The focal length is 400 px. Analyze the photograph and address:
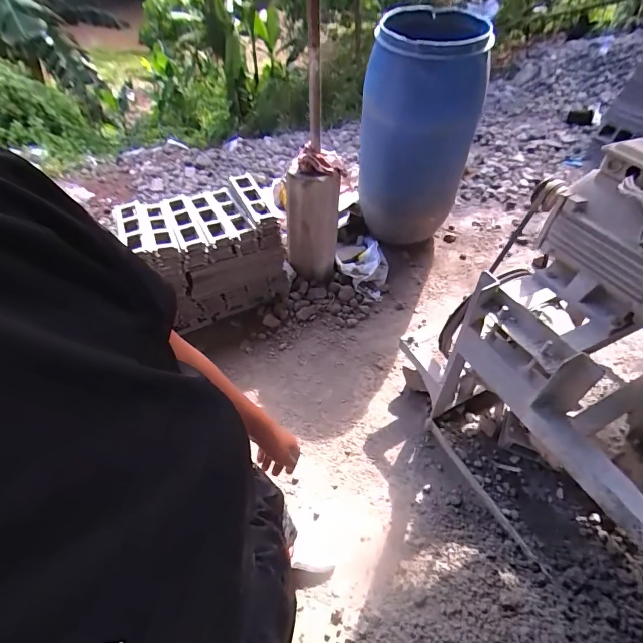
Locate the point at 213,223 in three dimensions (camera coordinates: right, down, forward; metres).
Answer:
(-0.423, -0.386, 1.583)

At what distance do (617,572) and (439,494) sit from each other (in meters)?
0.531

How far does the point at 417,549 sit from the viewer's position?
123.1 centimetres

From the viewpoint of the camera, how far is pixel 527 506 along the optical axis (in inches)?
52.54

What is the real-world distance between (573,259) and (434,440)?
794 millimetres

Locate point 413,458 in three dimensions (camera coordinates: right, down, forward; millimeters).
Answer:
(327, 486, 1431)

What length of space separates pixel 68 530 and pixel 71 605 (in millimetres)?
30

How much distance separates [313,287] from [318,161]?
1.921ft

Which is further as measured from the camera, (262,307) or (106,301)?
(262,307)

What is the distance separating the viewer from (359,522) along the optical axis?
51.35 inches

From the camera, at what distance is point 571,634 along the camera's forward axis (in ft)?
3.331

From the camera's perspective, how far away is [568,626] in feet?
3.387

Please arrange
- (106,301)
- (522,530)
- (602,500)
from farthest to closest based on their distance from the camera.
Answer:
(522,530)
(602,500)
(106,301)

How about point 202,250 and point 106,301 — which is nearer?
point 106,301

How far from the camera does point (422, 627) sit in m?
1.050

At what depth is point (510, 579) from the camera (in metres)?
1.128

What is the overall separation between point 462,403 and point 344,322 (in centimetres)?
62.5

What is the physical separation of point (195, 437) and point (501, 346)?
3.014ft

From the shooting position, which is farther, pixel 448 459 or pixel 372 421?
pixel 372 421

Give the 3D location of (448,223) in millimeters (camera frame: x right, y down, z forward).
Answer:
(735, -564, 2325)

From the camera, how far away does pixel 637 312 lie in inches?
33.46

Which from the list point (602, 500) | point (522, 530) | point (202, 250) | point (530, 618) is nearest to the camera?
point (602, 500)

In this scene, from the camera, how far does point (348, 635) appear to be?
3.611ft
